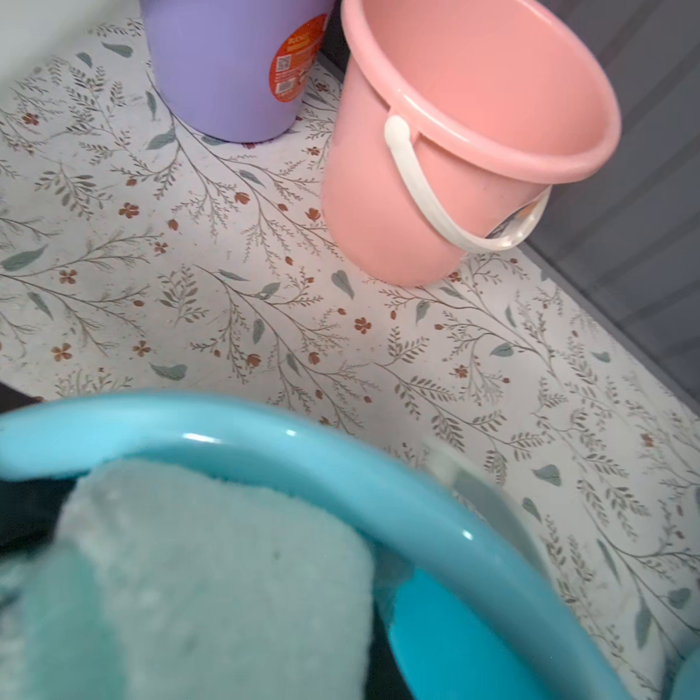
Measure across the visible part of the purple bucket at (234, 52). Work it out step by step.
True size ≈ 15.1 cm
Opposite edges: (153, 71), (308, 71)
Apparent size = 308 - 153 = 155 px
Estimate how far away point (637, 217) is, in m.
0.44
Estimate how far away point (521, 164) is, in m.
0.24
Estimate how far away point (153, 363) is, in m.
0.31
